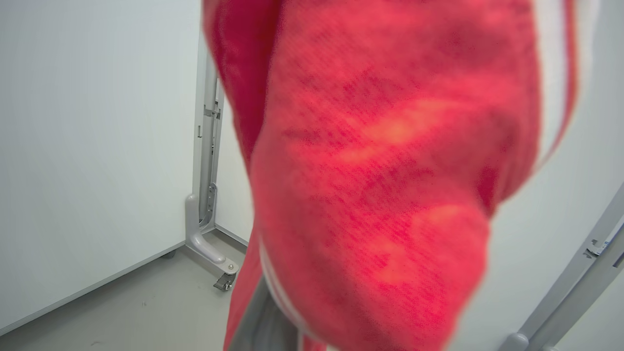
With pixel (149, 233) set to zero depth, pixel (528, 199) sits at -21.4cm.
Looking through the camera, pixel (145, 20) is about 48.2cm away.
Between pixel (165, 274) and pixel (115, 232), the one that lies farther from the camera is pixel (165, 274).
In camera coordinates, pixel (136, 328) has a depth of 59.8cm.
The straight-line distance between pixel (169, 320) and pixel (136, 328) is 7.8cm.
